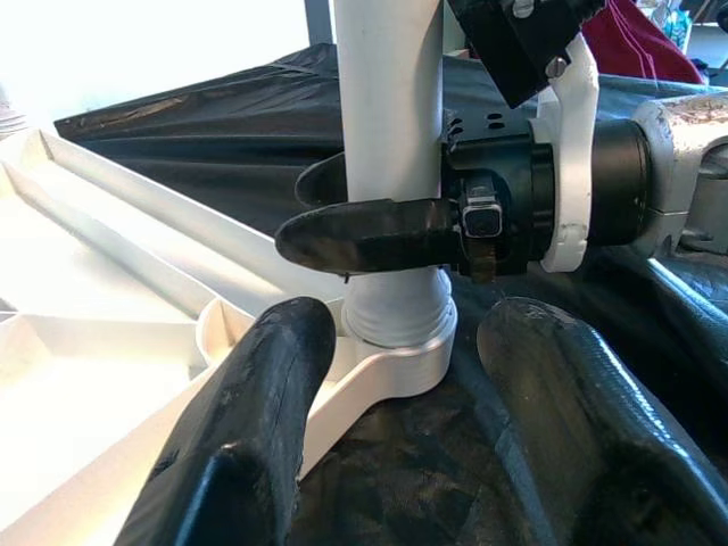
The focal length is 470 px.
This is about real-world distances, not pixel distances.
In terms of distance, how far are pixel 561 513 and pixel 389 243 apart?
0.100m

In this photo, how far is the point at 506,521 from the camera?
0.533 feet

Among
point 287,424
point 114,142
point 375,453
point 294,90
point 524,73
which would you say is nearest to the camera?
point 287,424

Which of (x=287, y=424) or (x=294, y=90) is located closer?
(x=287, y=424)

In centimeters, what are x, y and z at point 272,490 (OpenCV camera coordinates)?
(-1.3, 3.0, 6.2)

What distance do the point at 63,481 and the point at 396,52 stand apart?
16.1cm

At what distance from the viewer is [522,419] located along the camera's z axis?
0.267 feet

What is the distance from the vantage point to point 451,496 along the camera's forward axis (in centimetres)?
17.1

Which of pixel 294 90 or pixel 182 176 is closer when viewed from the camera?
pixel 182 176

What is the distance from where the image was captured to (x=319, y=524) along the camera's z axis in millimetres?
166

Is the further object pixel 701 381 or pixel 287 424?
pixel 701 381

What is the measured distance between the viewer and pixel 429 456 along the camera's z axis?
184 mm

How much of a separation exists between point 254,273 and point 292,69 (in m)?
0.521

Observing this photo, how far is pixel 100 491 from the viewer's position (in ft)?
0.482

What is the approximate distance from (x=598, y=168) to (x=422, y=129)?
2.45 inches

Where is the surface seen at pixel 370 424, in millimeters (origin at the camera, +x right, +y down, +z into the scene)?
(0, 66, 197)

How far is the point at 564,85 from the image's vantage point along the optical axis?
0.139 m

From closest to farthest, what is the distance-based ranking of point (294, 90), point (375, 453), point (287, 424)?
point (287, 424) < point (375, 453) < point (294, 90)

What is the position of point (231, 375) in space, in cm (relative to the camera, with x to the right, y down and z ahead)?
(-2.0, 1.6, 6.8)

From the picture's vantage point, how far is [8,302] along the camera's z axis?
26.0 cm

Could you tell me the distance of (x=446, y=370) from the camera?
0.213 metres

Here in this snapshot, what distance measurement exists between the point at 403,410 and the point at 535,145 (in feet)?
0.391

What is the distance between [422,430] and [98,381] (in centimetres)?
14.9
